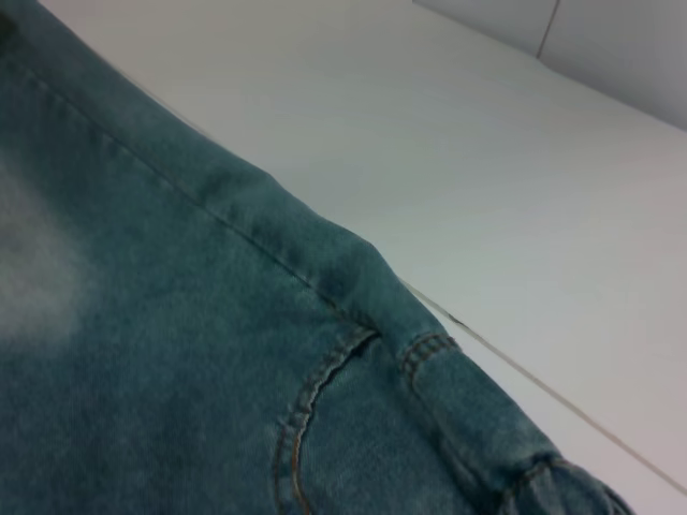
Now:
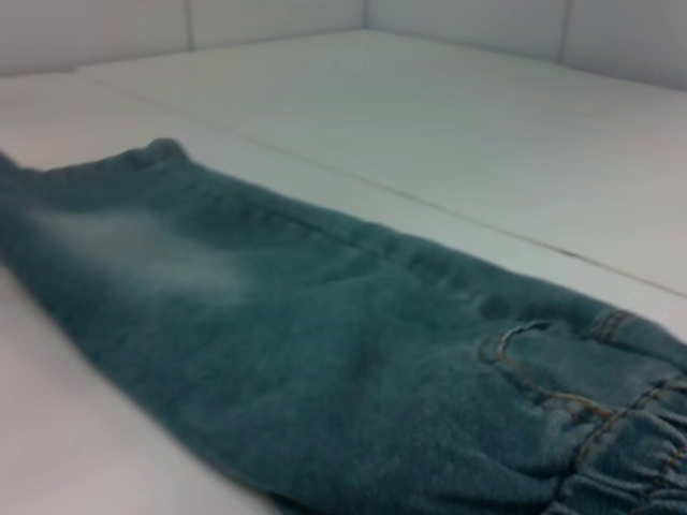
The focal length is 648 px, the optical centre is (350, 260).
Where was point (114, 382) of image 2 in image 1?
out of view
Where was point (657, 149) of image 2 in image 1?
[597, 190]
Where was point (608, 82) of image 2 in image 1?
[577, 90]
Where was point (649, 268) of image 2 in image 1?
[536, 352]
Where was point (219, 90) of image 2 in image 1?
[161, 38]
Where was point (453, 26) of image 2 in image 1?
out of view
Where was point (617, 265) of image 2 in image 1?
[504, 344]
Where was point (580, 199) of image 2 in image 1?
[496, 247]
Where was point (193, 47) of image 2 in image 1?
out of view
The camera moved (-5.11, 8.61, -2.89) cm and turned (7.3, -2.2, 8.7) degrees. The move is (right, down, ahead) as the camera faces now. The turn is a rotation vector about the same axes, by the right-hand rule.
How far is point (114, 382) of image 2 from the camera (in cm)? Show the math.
Match in image 1: out of view, so can't triangulate
Estimated depth ≈ 30.2 cm
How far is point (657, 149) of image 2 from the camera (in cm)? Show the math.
Match in image 1: (597, 190)
Lens distortion: small
With the camera's turn undone = (597, 190) rotated by (-7.3, 2.2, -8.7) degrees = (616, 233)
Shift in y = 233 - 149 = 84 px
Pixels from centre = 233 - 260 = -27 px
Depth = (focal length · move down - pixels from centre · move ahead) / shift = (648 · 8.61 - (-27) · (-2.89)) / 84 = (5579.28 - 78.03) / 84 = 5501.25 / 84 = 65.5 cm
